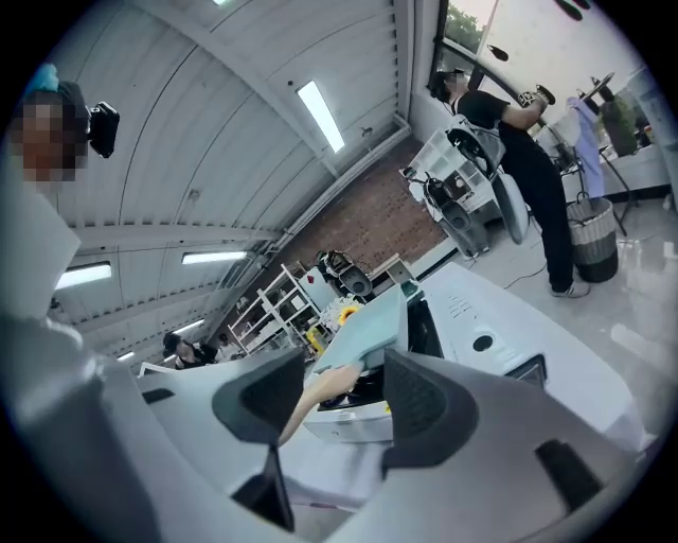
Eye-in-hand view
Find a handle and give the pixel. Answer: (323, 387)
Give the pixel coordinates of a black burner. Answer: I can't answer that: there isn't a black burner in the photo.
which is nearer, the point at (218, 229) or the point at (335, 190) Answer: The point at (218, 229) is the nearer one.
